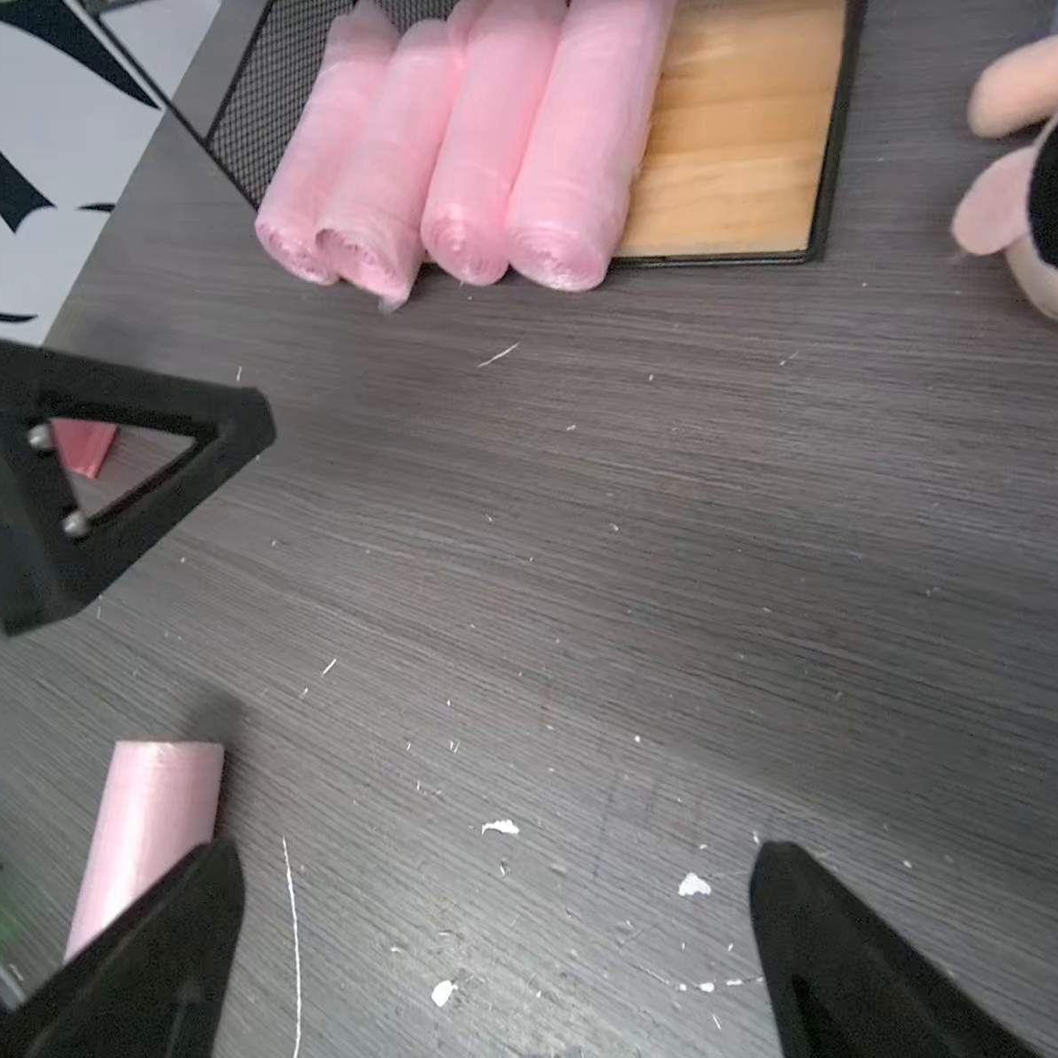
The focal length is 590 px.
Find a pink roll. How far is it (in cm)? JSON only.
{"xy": [569, 204], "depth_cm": 25.2}
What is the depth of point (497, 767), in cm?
24.8
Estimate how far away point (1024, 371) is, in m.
0.218
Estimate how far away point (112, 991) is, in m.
0.066
